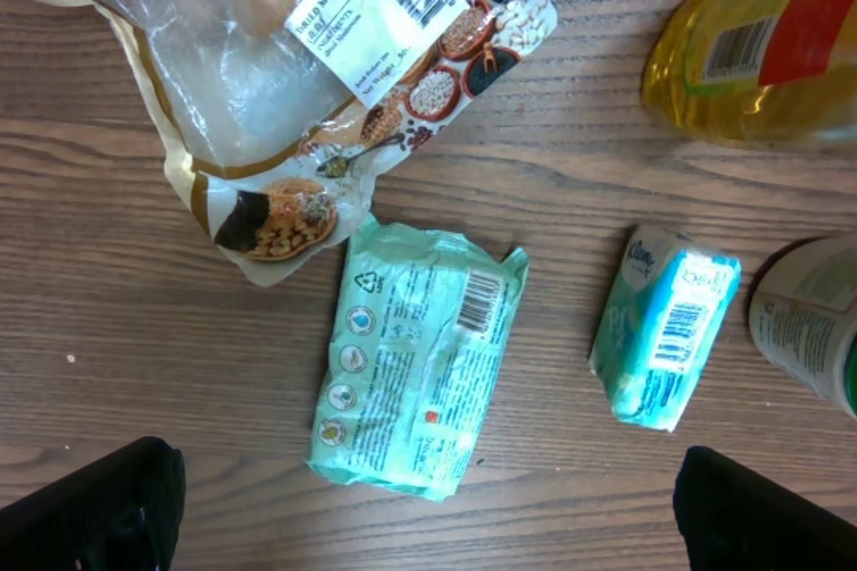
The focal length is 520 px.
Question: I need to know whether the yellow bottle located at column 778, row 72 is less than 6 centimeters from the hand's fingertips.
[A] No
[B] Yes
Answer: [A] No

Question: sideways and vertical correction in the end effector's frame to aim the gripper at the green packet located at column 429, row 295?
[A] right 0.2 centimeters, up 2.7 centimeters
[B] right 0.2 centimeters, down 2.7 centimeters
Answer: [B] right 0.2 centimeters, down 2.7 centimeters

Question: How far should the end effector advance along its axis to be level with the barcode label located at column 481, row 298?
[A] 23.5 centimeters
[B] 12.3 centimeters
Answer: [B] 12.3 centimeters

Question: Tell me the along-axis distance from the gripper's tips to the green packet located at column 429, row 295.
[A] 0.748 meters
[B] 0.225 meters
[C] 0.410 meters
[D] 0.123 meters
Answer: [D] 0.123 meters

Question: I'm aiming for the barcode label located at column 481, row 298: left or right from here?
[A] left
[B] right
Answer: [B] right

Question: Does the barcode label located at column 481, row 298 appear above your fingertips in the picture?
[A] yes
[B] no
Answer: [A] yes

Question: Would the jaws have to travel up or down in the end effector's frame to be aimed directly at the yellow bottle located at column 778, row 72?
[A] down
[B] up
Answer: [B] up

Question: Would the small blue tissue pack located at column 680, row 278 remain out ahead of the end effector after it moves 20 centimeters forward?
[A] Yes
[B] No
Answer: [B] No

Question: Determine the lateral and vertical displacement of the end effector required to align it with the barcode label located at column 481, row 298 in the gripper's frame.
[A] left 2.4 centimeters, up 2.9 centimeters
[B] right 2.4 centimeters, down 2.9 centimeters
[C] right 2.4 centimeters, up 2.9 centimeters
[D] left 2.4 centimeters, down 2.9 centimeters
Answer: [B] right 2.4 centimeters, down 2.9 centimeters

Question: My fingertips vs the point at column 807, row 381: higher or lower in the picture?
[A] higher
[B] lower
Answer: [B] lower

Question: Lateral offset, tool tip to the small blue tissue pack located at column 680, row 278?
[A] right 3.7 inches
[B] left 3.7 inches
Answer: [A] right 3.7 inches

